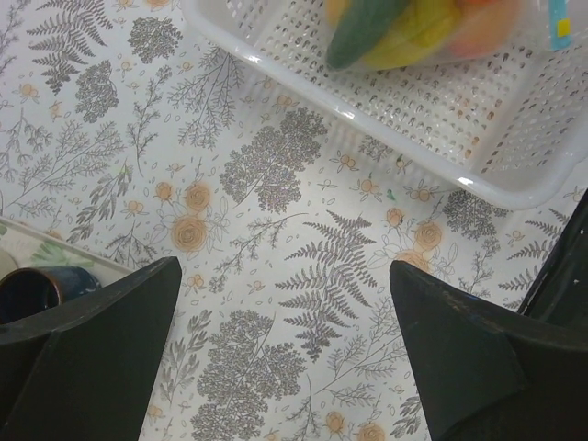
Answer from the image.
Question: To push the light blue zip strip near (558, 16) toward the dark mug near (29, 289), should I put my hand on the left or right side of the light blue zip strip near (558, 16), as seen from the camera?
Answer: Right

Question: If the image were displayed upside down on a monitor, which of the dark mug near (29, 289) or the light blue zip strip near (558, 16) would a viewer see further down the screen?
Answer: The light blue zip strip

Question: If you edit the photo so the dark mug near (29, 289) and the light blue zip strip near (558, 16) trade places, would the light blue zip strip near (558, 16) then be on the right or left of the dark mug near (29, 289)?
Answer: Left

